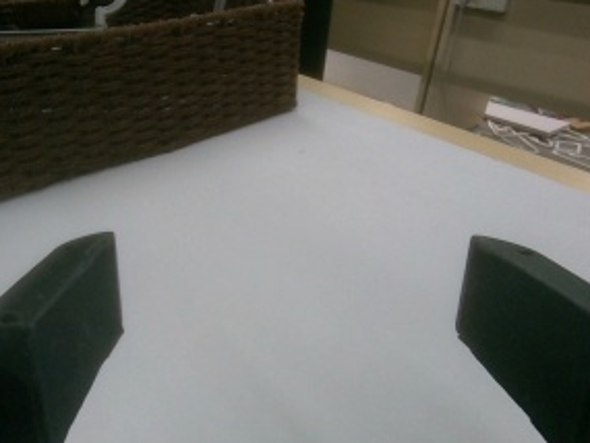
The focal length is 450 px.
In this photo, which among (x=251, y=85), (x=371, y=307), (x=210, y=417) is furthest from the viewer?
(x=251, y=85)

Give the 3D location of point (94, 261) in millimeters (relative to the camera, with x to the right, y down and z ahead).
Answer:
(-38, 8, 82)

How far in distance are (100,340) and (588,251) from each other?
0.370 metres

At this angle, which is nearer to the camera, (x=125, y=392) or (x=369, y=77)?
(x=125, y=392)

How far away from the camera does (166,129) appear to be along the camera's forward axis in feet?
1.417

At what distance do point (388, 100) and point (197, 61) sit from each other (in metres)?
1.721

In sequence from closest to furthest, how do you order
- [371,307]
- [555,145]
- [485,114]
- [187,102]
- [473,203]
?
[371,307] < [473,203] < [187,102] < [555,145] < [485,114]

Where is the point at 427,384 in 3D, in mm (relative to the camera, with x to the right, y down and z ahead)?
(69, 86, 246)

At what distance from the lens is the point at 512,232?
0.368m

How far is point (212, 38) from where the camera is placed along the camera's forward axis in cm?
42.9

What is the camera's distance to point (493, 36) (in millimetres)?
1623

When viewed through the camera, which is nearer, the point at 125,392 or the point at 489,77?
the point at 125,392

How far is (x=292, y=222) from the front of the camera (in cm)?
35.8

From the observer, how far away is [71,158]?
0.377 meters

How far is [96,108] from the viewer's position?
0.374 meters

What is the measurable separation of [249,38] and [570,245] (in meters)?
0.342

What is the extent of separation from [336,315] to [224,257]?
0.090 metres

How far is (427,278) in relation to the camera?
12.43 inches

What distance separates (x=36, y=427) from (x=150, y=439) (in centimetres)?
16.0

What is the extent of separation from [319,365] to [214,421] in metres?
0.065

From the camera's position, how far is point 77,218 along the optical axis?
341 mm

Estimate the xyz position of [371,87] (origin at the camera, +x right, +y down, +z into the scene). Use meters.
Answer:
(0.337, -0.598, 2.065)
